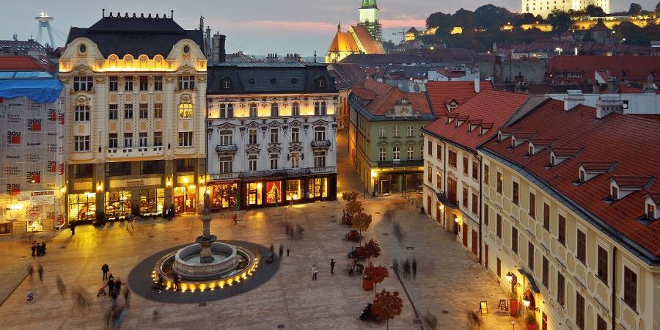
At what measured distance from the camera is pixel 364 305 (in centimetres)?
3572

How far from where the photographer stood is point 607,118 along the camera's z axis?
33.3 metres

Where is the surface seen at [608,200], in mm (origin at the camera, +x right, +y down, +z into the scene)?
(12600, 1610, 24344)

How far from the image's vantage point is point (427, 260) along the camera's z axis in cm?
4447

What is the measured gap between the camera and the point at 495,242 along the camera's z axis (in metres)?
40.2

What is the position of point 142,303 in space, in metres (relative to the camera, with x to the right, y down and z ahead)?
(-12.66, 9.34, 36.34)

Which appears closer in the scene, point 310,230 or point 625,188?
point 625,188

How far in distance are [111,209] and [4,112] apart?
1373 centimetres

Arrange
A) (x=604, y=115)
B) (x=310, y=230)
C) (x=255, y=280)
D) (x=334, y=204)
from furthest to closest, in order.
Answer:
(x=334, y=204), (x=310, y=230), (x=255, y=280), (x=604, y=115)

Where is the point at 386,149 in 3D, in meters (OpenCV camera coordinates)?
(7.06, -1.98, 67.69)

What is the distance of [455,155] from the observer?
50219 mm

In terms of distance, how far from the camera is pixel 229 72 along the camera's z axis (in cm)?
6106

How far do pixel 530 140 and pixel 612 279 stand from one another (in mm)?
14571

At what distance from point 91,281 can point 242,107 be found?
1064 inches

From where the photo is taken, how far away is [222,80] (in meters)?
60.1

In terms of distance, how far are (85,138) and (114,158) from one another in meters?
3.44

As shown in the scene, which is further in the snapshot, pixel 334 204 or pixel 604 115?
pixel 334 204

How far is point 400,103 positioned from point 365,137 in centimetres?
730

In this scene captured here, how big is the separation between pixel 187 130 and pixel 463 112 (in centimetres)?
2973

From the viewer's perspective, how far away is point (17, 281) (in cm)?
3988

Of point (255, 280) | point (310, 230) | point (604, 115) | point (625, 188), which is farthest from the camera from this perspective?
point (310, 230)

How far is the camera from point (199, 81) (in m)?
59.1

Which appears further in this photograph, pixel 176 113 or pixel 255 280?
pixel 176 113
